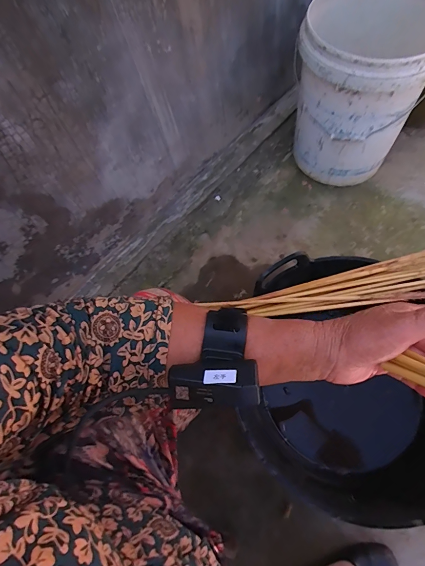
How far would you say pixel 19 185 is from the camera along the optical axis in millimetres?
579

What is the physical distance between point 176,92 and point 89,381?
0.65 meters

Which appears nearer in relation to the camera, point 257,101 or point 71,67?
point 71,67

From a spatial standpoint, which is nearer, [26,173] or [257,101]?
[26,173]

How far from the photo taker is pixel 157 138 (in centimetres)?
73.1

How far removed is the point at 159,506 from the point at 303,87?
2.801 ft

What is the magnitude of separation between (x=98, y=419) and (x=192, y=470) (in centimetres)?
43.8

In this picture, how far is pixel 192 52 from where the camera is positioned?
26.94 inches

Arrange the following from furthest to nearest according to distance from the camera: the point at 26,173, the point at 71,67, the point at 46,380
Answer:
the point at 26,173, the point at 71,67, the point at 46,380

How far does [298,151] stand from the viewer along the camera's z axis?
921mm

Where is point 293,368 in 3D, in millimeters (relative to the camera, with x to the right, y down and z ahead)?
(69, 73, 280)

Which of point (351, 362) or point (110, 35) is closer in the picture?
point (351, 362)

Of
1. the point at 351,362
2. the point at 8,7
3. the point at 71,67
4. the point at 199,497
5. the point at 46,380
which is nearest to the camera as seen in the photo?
the point at 46,380

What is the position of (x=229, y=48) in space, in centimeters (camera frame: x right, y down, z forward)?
(4.0, -54.1, 75.5)

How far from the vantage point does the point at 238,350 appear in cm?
27.6

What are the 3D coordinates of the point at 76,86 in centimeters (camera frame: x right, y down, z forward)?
(-21.9, -31.9, 54.3)

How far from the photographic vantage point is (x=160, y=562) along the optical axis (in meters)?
0.27

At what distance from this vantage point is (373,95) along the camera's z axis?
2.171ft

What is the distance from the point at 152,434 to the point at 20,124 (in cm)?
49.2

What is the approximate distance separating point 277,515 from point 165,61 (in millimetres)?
899

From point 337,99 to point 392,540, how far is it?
34.30 inches

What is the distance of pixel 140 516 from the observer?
308mm

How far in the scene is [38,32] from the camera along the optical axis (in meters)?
0.46
